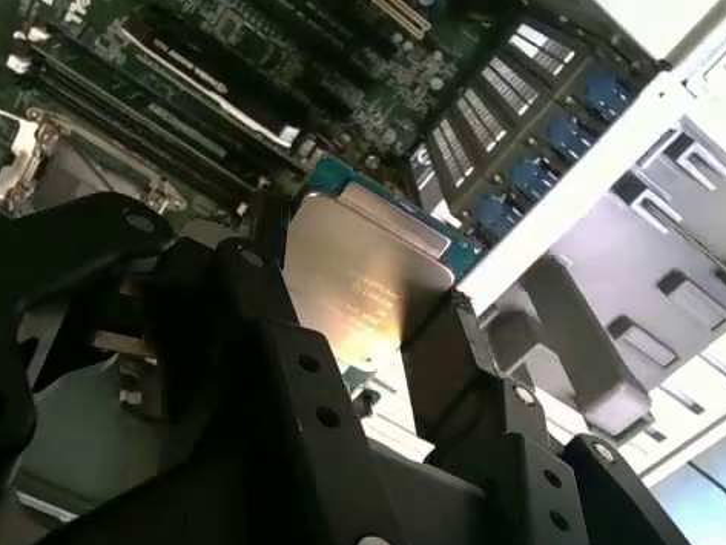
Input: depth of the point at (188, 495)
Output: 6.9 cm
Input: In this picture, how far from the camera is the point at (627, 112)?
Output: 20.6 cm
Input: Is the point at (241, 496) nearer to the point the photo was taken from than the point at (412, 444)?
Output: Yes
Input: how far away is the point at (628, 521) from the camera in this shot
Output: 9.9 cm
Input: Between the point at (602, 246) and the point at (269, 195), which is nearer the lens?
Output: The point at (269, 195)
Input: Determine the distance from the point at (412, 444) to the point at (602, 246).
Output: 22.8 cm
